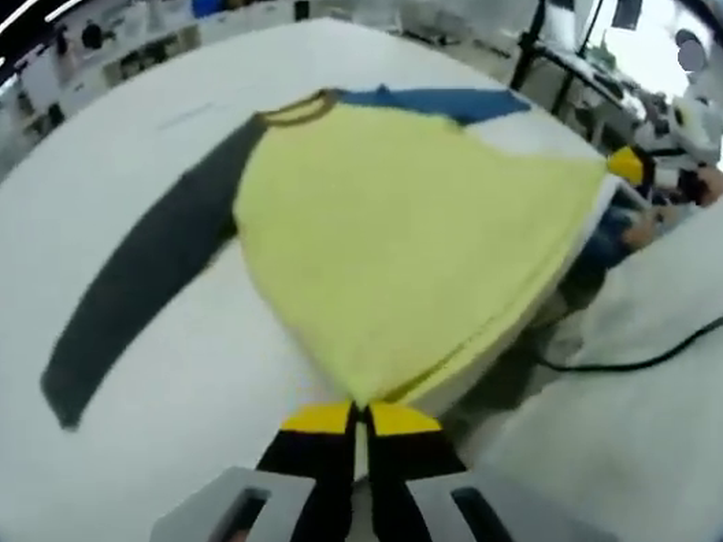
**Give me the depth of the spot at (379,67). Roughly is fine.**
That's 51 cm.

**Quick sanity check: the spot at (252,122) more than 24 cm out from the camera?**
yes

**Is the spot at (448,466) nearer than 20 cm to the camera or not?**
yes

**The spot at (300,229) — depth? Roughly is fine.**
Looks like 27 cm.

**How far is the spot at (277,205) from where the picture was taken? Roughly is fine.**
That's 28 cm.

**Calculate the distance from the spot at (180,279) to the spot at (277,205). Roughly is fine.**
Roughly 12 cm.

